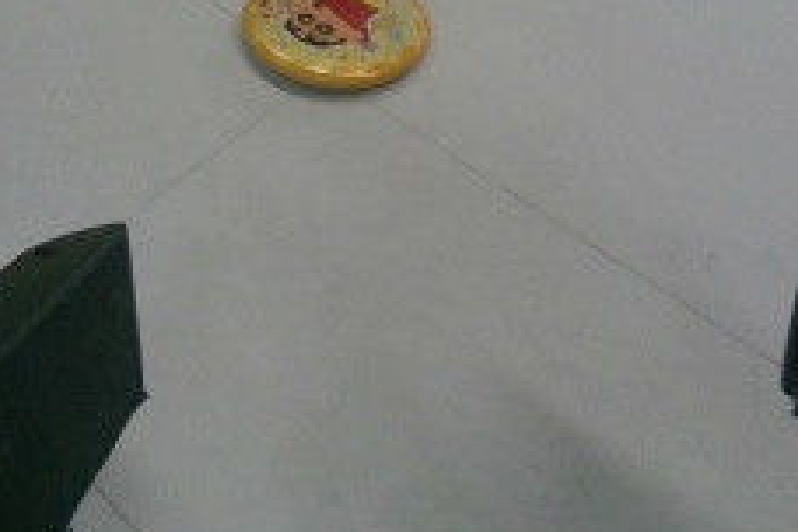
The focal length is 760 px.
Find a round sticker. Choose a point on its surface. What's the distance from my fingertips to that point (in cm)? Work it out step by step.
Where the fingertips would meet: at (450, 274), depth ≈ 11.2 cm
Round sticker: at (334, 15), depth ≈ 17.6 cm
Forward = object depth − fingertip depth = 17.6 − 11.2 = 6.4 cm
Right of the fingertips ≈ -2.2 cm
Down from the fingertips ≈ -5.5 cm
Straight-line distance = √(forward² + right² + down²) = √(6.4² + (-2.2)² + (-5.5)²) = 8.7 cm
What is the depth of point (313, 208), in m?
0.152
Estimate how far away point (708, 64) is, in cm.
18.7
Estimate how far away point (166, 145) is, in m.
0.159
